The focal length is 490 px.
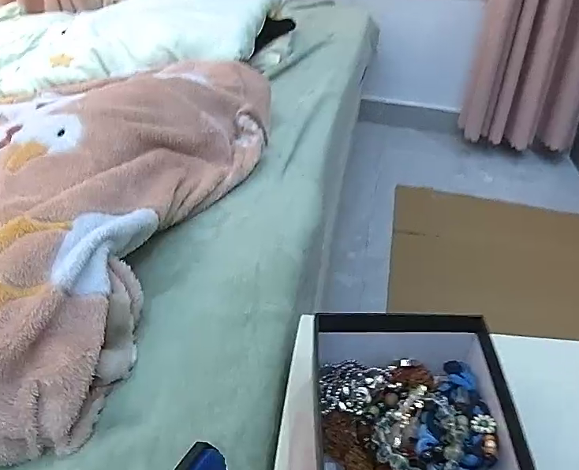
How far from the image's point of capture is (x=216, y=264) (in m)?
0.423

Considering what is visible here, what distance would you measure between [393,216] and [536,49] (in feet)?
2.511

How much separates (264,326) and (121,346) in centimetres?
11.1

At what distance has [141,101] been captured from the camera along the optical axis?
510mm

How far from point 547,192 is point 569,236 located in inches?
10.35

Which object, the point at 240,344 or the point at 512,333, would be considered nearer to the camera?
the point at 240,344

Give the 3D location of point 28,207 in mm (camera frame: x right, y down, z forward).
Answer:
(-219, -30, 360)

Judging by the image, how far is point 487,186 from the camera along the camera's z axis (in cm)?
143.9

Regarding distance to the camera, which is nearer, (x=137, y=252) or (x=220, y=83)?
(x=137, y=252)

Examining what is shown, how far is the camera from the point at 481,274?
3.574ft

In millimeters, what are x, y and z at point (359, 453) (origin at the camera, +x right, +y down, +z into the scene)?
(35, 119, 244)

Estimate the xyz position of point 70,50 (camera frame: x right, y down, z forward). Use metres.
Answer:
(-0.424, -0.348, 0.797)

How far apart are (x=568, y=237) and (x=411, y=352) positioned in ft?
3.822

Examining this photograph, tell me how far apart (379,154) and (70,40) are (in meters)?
1.067

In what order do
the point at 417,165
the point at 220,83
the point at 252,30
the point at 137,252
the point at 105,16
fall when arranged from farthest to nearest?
the point at 417,165
the point at 105,16
the point at 252,30
the point at 220,83
the point at 137,252

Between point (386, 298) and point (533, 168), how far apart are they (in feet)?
3.018

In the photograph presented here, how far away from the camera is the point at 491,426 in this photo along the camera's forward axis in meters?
0.236

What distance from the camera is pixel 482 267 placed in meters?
1.108

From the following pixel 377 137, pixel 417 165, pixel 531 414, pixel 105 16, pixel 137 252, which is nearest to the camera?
pixel 531 414

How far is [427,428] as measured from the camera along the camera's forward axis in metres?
0.240

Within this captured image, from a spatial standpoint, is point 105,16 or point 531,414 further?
point 105,16

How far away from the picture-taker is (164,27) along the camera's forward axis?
2.580 feet

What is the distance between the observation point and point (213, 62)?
0.667 m
